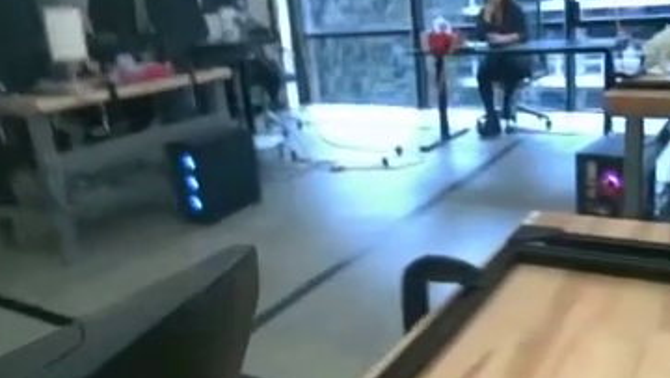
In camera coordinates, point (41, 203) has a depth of 381 centimeters.
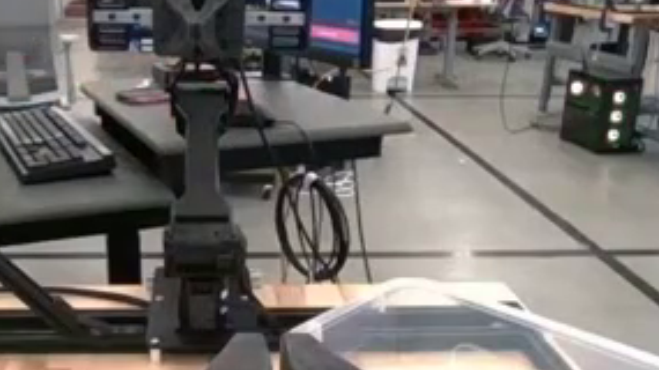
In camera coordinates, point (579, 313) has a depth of 288 centimeters.
